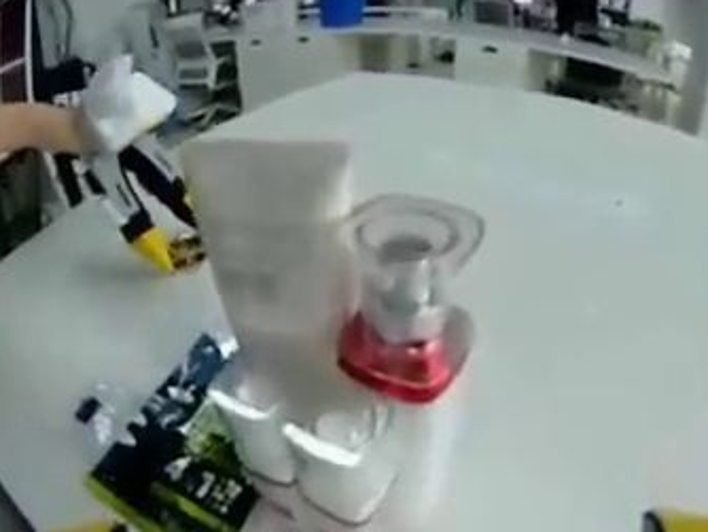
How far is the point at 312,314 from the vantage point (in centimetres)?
14.5

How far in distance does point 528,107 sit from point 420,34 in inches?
73.10

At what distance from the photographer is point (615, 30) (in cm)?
278.2

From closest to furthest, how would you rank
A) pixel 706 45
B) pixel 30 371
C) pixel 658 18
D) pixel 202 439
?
pixel 202 439 → pixel 30 371 → pixel 706 45 → pixel 658 18

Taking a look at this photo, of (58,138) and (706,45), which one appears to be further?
(706,45)

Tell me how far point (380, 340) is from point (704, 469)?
245mm

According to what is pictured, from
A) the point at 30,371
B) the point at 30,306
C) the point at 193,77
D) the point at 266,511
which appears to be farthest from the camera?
the point at 193,77

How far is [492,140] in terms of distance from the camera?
65.7cm

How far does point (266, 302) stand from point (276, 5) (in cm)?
326.9

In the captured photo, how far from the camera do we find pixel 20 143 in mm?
322

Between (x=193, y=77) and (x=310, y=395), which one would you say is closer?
(x=310, y=395)

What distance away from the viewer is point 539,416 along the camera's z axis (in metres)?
0.248

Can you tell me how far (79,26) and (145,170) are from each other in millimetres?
4302

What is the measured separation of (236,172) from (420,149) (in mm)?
532

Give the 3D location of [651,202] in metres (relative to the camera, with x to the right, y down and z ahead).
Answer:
(0.386, -0.097, 0.488)

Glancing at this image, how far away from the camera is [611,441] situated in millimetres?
226

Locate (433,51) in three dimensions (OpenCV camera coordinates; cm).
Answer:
(69.4, -200.7, 375.7)

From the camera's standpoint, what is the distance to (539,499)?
203mm

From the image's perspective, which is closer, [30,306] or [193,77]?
[30,306]

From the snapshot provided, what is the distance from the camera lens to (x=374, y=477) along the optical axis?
13.1 cm

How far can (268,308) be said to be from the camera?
14.8 cm

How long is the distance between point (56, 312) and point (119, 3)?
456.3 cm

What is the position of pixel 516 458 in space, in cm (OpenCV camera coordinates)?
(9.3, 10.9, 22.6)
